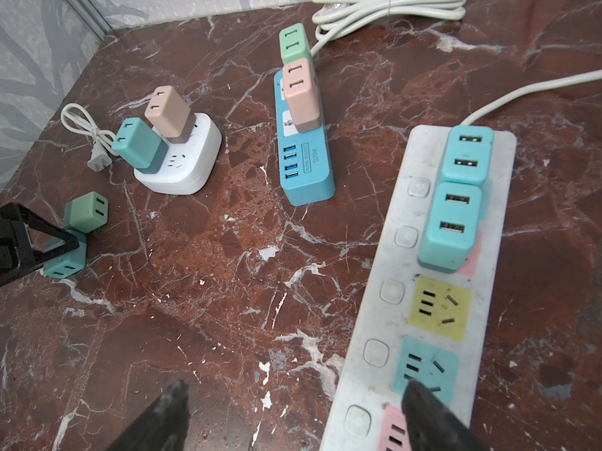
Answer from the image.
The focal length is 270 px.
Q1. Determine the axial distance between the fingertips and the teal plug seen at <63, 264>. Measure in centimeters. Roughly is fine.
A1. 22 centimeters ahead.

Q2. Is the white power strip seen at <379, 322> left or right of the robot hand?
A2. The white power strip seen at <379, 322>? right.

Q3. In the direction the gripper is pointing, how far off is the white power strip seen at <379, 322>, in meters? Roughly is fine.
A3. The white power strip seen at <379, 322> is 0.09 meters ahead.

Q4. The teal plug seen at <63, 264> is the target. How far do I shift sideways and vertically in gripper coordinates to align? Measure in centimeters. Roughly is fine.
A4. To center the teal plug seen at <63, 264> on the tool axis, the gripper moves 28 centimeters left and 9 centimeters down.

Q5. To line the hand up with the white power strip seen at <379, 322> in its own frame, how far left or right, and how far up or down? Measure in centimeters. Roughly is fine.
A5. To line the gripper up with the white power strip seen at <379, 322> in its own frame, it should move 6 centimeters right and 5 centimeters down.

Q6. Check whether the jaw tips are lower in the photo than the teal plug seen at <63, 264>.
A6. Yes.

